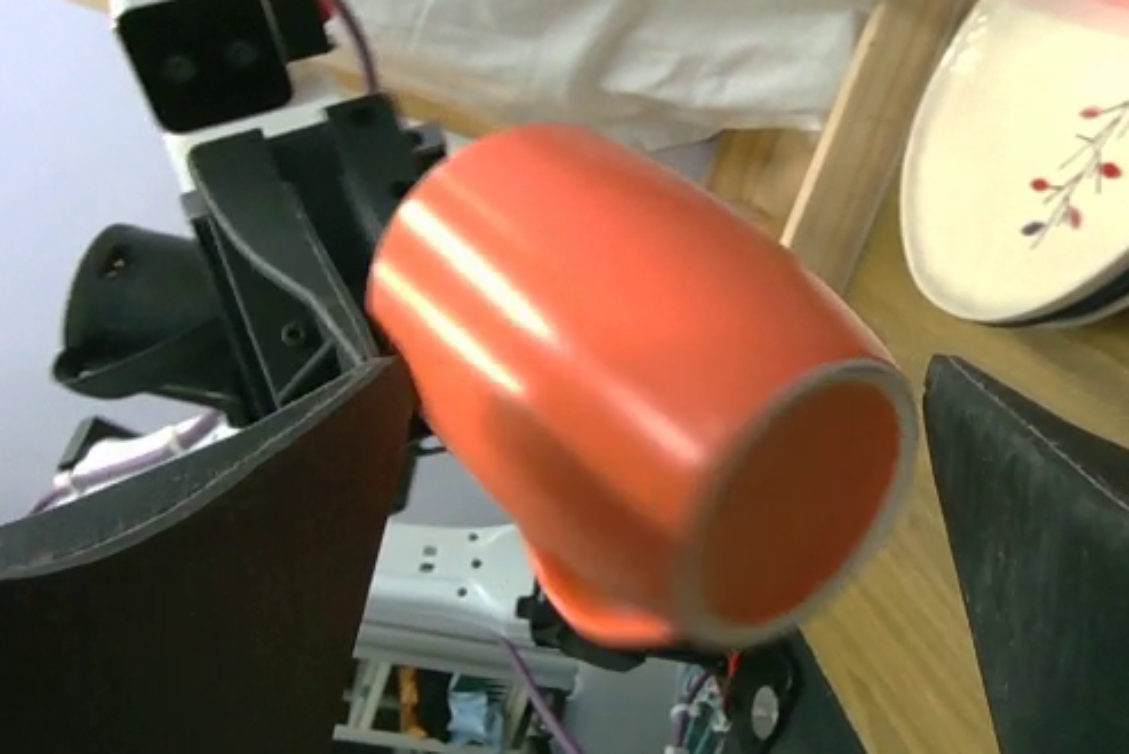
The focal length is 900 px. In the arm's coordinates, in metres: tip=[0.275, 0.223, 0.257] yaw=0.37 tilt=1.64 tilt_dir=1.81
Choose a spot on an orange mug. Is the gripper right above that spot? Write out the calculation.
Orange mug: at (690, 427)
Spot straight below the gripper: (663, 378)
Error right in the picture ≈ 0.007 m
Error up in the picture ≈ -0.015 m
Picture right, in the arm's axes = (cos(yaw), sin(yaw)) = (cos(0.37), sin(0.37)) = (0.932, 0.362)
Picture up, in the arm's axes = (-sin(yaw), cos(yaw)) = (-0.362, 0.932)
Move = error right × picture right + error up × picture up = 0.007 × (0.932, 0.362) + (-0.015) × (-0.362, 0.932) = (0.012, -0.011) m
Target = tip + move = (0.275, 0.223) + (0.012, -0.011) = (0.287, 0.212) m
Distance to move = √(0.012² + (-0.011)²) = 0.016 m
Lined up (within 0.02 m)? 0.016 < 0.02, so yes
